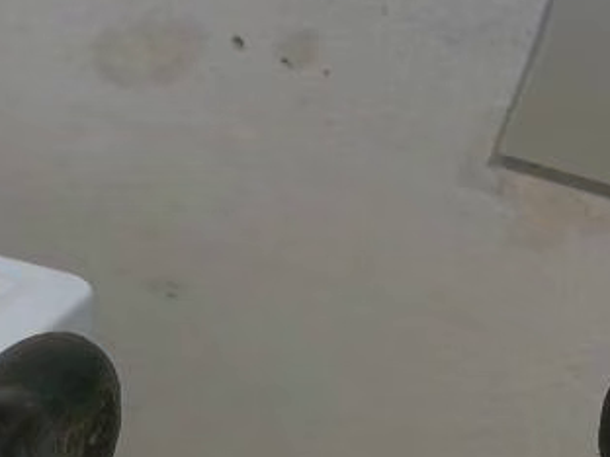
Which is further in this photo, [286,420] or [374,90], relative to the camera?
[286,420]

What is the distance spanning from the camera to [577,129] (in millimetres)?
512

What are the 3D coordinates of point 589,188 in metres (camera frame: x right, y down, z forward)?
(0.186, -0.026, 0.520)

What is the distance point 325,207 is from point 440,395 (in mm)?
162

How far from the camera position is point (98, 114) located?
0.57m

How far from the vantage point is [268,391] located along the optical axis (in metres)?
0.60

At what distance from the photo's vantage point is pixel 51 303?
17.64 inches

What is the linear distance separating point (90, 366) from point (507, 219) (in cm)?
47.2

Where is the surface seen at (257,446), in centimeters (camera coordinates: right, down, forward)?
(-3.7, 17.0, 61.0)

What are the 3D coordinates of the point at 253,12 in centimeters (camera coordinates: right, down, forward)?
(-3.3, -14.0, 53.2)

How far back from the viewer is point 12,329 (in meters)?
0.41

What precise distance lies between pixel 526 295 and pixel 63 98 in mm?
350

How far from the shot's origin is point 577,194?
523 mm

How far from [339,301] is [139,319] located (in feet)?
0.50

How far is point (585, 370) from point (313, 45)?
0.957 ft

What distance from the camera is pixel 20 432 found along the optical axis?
2.84 inches

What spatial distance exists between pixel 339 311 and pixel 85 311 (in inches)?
7.34

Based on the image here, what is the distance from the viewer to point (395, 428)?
0.59 m

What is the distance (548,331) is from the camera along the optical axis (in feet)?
1.80

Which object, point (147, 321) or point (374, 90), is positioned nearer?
point (374, 90)
